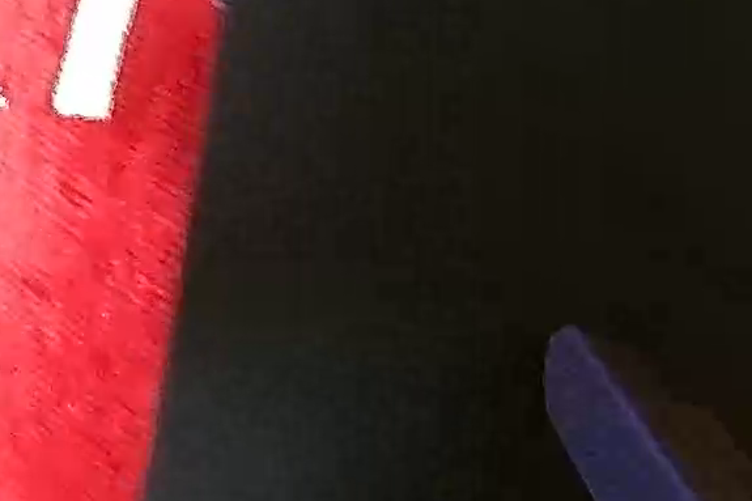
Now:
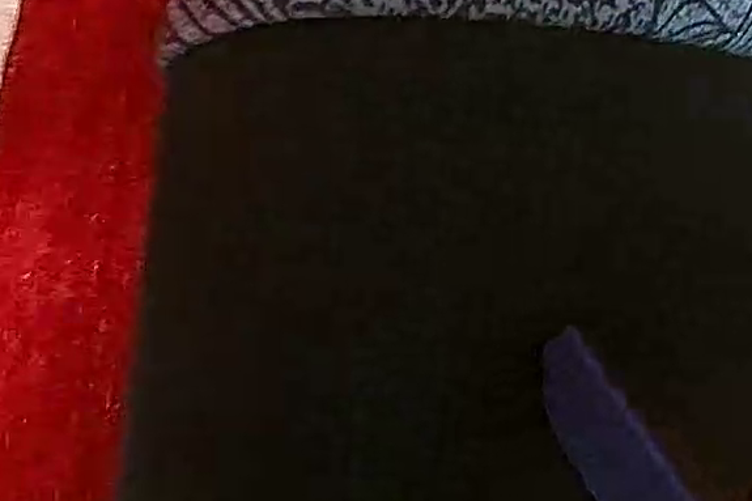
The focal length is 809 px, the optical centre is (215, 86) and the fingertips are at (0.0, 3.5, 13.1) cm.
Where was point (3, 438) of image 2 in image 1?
[113, 355]
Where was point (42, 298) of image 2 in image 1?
[149, 231]
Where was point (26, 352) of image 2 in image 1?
[135, 278]
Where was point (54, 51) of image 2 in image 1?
[163, 28]
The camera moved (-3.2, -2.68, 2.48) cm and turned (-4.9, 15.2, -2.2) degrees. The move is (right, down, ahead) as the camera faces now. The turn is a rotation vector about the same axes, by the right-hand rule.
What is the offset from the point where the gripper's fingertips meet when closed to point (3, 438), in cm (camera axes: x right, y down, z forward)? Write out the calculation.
Same point in image 1: (113, 355)
Lens distortion: too large to triangulate
Depth ≈ 15.9 cm
Right of the camera ≈ -4.6 cm
Down from the camera ≈ 7.6 cm
From the fingertips = (right, down, depth) − fingertips = (-4.6, 7.6, 15.9) − (0.0, 3.5, 13.1) = (-4.6, 4.1, 2.8) cm
Between the fingers? no
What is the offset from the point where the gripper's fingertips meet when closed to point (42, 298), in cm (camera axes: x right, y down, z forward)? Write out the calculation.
Same point in image 1: (149, 231)
Lens distortion: small
Corrected for the turn = (149, 231) rotated by (4.9, -15.2, 2.2) degrees = (-80, 160)
Parallax in y = 160 − 298 = -138 px
Pixels from centre = 160 − 86 = 74 px
Depth = (focal length × move down − pixels from centre × move ahead) / parallax = (809 × (-2.68) − 74 × 2.48) / (-138) = (-2168.12 − 183.52) / (-138) = -2351.64 / (-138) = 17.0 cm
Right of the camera ≈ -3.8 cm
Down from the camera ≈ 4.7 cm
From the fingertips = (right, down, depth) − fingertips = (-3.8, 4.7, 17.0) − (0.0, 3.5, 13.1) = (-3.8, 1.2, 3.9) cm
Between the fingers? no
